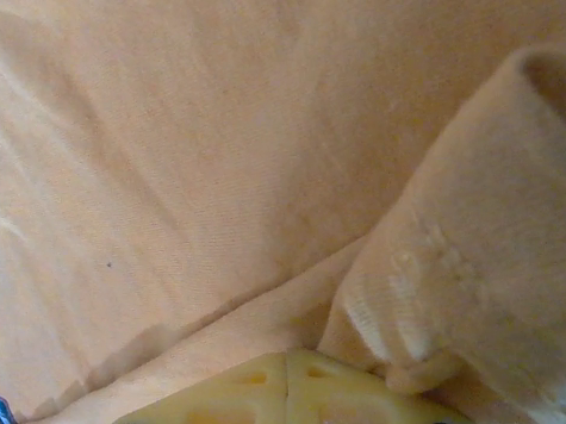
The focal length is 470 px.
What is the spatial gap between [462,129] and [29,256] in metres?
0.146

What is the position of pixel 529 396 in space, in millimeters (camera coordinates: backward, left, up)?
(-67, -35, -26)

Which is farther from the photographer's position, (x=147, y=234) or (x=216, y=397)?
(x=147, y=234)

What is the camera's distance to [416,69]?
0.211 feet

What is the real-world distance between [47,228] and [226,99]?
87 millimetres

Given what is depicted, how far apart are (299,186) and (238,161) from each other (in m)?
0.014

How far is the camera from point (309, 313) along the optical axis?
9.0 centimetres

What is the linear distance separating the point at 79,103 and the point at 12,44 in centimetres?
2.5

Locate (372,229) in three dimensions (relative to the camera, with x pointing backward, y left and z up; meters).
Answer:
(-0.080, -0.015, -0.003)

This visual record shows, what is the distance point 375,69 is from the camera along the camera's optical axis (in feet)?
0.219

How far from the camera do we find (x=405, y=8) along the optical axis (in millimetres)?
61

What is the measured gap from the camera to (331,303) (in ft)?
0.281

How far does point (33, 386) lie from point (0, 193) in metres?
0.102

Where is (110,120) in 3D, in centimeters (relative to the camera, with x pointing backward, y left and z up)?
(-10.4, 3.9, 2.1)

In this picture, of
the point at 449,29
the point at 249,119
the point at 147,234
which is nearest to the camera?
the point at 449,29

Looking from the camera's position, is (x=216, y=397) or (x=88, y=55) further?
(x=88, y=55)

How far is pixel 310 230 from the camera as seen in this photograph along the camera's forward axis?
87mm

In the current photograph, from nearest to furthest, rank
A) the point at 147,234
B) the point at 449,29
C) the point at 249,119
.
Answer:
the point at 449,29
the point at 249,119
the point at 147,234

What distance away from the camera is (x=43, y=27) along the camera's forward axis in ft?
0.338

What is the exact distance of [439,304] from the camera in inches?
2.73

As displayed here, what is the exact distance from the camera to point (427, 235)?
2.64 inches

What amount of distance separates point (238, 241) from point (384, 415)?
0.043m

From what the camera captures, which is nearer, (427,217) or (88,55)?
(427,217)
